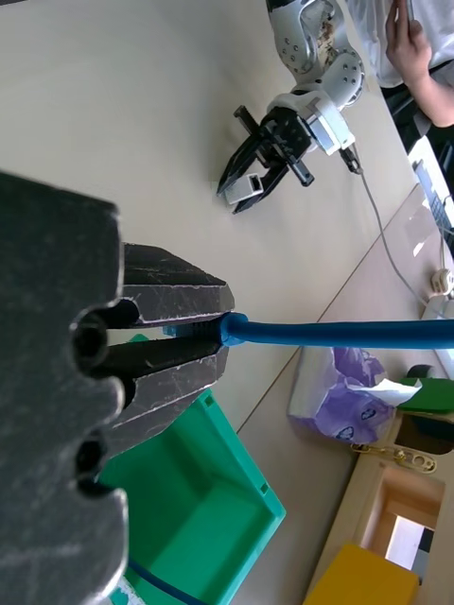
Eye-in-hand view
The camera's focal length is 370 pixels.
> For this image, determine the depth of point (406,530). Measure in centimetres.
~47.7 centimeters
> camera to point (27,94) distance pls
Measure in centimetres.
~26.9 centimeters
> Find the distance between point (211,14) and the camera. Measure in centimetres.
~39.7 centimeters
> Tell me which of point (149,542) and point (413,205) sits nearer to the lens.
Point (149,542)
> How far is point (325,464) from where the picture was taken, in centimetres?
~44.6 centimeters
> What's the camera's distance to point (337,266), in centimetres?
~49.8 centimeters
